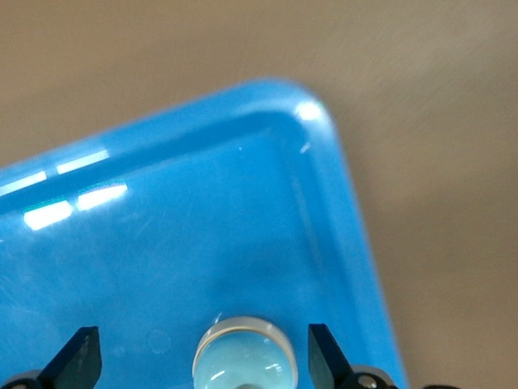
The Euclidean distance from the gripper fingertips to the blue bell near [243, 366] is 48 mm.
